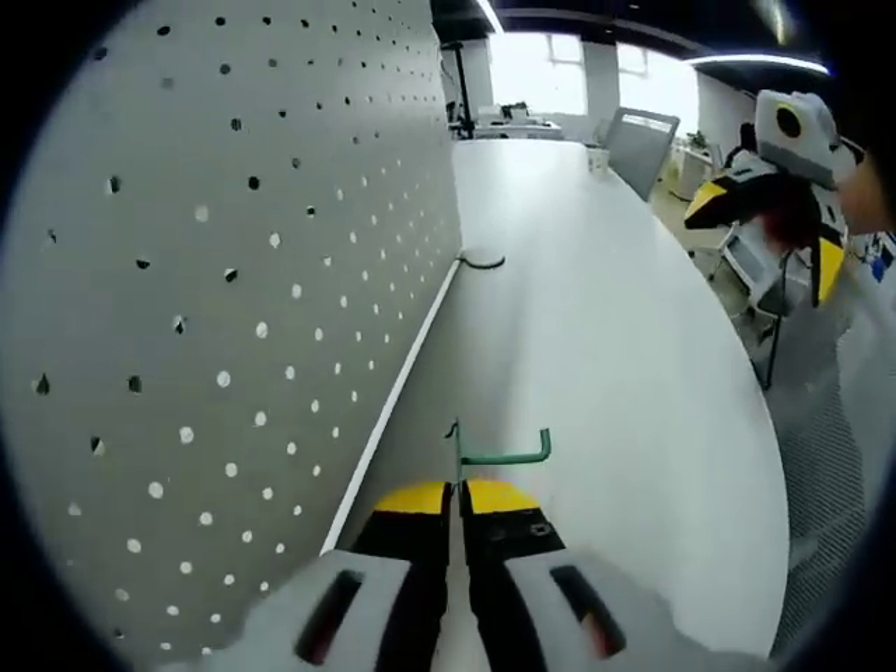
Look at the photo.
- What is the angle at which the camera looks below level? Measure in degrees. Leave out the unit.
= 43
